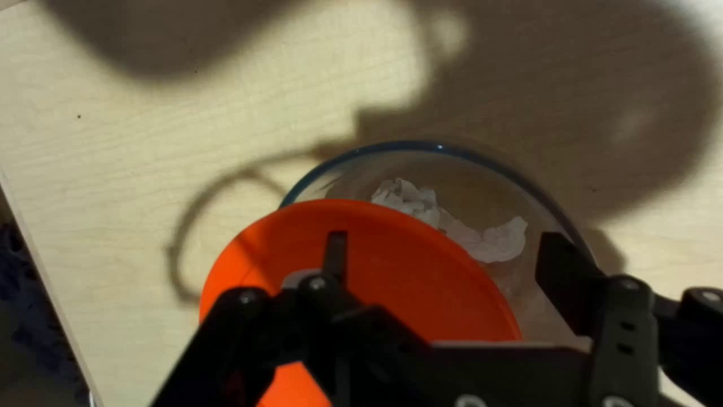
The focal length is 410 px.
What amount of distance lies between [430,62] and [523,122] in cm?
5.6

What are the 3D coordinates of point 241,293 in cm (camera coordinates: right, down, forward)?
(-3.3, 2.4, 11.1)

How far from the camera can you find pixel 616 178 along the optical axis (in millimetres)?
205

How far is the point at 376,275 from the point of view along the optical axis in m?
0.16

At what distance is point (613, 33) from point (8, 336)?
1.17 meters

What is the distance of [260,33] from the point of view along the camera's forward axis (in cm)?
23.7

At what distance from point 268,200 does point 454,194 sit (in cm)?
12.1

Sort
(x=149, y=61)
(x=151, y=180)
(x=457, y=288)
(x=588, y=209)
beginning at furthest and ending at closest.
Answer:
1. (x=151, y=180)
2. (x=149, y=61)
3. (x=588, y=209)
4. (x=457, y=288)

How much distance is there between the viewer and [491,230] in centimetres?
23.0

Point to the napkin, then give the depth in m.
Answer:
(496, 242), 0.230 m

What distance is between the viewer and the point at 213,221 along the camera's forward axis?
0.29 m

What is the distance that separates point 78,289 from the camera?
37.1 centimetres

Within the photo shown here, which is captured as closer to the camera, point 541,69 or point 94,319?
point 541,69

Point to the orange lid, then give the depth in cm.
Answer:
(412,277), 15.8 cm

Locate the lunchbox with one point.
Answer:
[406,146]

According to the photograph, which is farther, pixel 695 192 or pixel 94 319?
pixel 94 319

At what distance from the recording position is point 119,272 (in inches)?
13.58

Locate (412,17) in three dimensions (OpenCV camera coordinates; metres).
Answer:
(0.024, -0.094, 0.209)

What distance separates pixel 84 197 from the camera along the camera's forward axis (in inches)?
12.93

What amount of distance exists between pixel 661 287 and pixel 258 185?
23.6 cm
